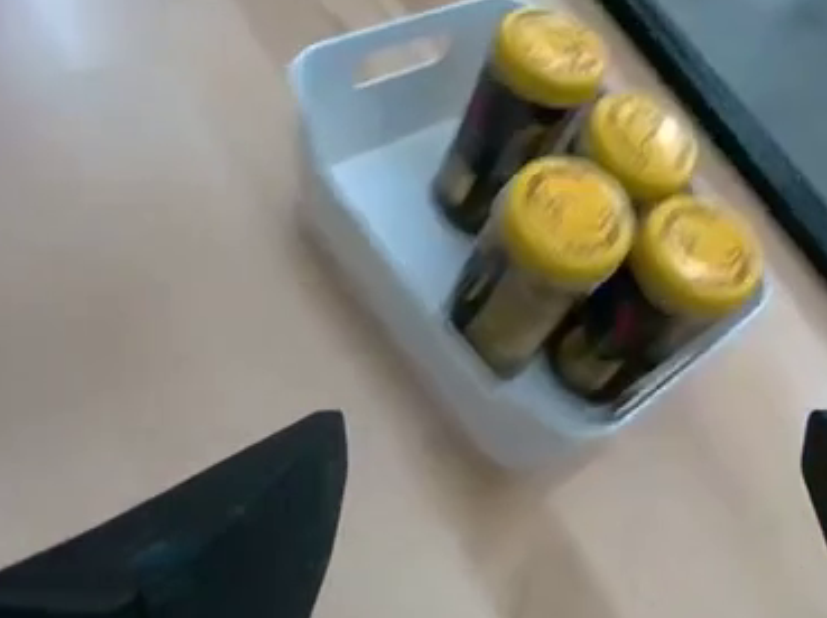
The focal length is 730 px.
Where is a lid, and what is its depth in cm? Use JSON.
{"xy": [550, 54], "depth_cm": 28.7}
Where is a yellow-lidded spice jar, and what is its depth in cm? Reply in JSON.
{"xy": [554, 238], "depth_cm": 24.8}
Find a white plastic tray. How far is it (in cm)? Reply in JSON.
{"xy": [382, 124], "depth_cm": 36.2}
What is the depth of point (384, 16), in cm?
42.9
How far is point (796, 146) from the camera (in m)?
1.966
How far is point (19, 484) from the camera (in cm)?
26.0
